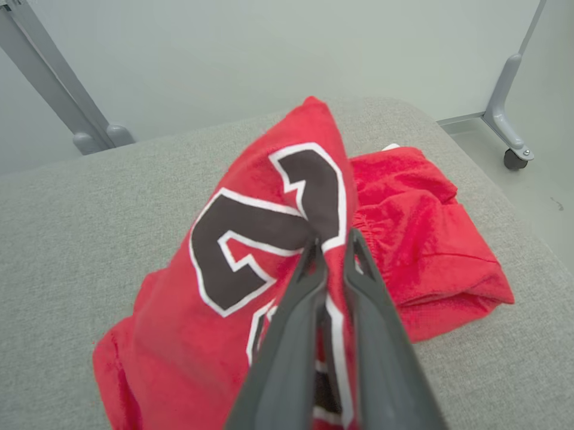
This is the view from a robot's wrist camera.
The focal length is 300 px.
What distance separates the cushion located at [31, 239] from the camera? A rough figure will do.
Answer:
29 cm.
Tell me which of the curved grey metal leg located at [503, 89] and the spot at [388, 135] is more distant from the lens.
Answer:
The curved grey metal leg located at [503, 89].
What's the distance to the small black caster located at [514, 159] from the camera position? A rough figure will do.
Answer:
75 cm.
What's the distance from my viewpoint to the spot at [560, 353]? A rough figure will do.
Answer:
18 cm.
